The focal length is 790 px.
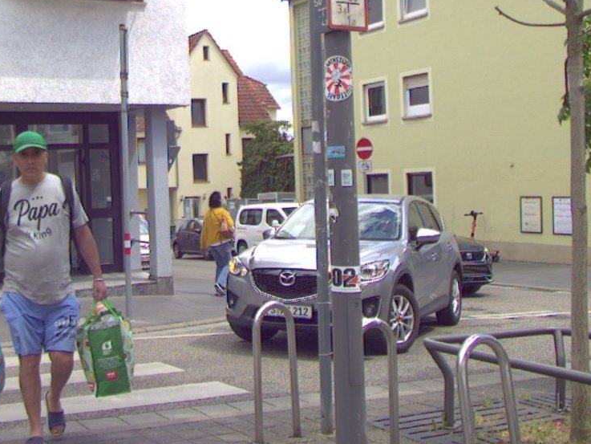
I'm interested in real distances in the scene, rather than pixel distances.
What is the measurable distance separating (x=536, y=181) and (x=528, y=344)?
42.7 ft

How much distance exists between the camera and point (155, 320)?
384 inches

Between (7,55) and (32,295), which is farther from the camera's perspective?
(7,55)

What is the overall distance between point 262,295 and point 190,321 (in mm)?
1752

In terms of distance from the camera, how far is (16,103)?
12544 mm

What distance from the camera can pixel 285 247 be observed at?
26.6ft

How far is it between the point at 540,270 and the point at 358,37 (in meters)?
10.9

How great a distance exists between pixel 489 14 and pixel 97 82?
44.0 feet

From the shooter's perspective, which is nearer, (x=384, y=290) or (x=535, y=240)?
(x=384, y=290)

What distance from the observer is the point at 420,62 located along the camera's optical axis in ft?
78.5

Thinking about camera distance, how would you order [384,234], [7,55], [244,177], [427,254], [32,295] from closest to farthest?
[32,295], [384,234], [427,254], [7,55], [244,177]

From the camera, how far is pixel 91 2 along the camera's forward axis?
1144 cm

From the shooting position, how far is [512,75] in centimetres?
2141

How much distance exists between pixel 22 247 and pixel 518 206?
18586mm

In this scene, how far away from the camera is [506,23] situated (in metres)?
21.4

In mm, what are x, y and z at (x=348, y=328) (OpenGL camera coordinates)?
(566, -1173, -9433)

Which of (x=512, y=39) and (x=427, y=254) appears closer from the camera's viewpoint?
(x=427, y=254)

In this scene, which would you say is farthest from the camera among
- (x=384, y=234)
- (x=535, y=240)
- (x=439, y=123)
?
(x=439, y=123)

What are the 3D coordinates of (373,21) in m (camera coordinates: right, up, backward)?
(2.35, 6.05, -25.40)

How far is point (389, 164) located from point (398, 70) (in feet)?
9.16

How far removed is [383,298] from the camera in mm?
8090

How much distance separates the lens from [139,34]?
472 inches

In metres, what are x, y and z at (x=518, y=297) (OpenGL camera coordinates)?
(3.45, -1.13, -13.50)
